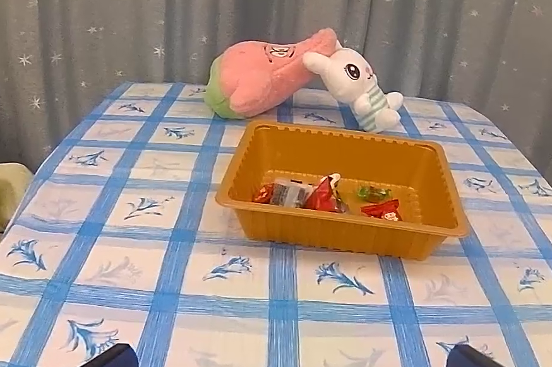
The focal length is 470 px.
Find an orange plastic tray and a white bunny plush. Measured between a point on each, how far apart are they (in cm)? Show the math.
Orange plastic tray: at (412, 169), depth ~ 64.3 cm
White bunny plush: at (345, 72), depth ~ 73.8 cm
Gap across the image ~ 19.2 cm
Depth gap = 73.8 - 64.3 = 9.5 cm
Total distance = sqrt(gap across the image**2 + depth gap**2) = sqrt(19.2**2 + 9.5**2) = 21.4 cm
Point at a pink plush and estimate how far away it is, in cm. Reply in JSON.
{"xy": [254, 75], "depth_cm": 74.5}
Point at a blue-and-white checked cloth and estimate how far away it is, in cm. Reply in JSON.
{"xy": [282, 359], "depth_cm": 40.2}
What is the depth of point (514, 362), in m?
0.409
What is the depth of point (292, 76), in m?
0.775
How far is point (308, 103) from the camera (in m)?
0.917
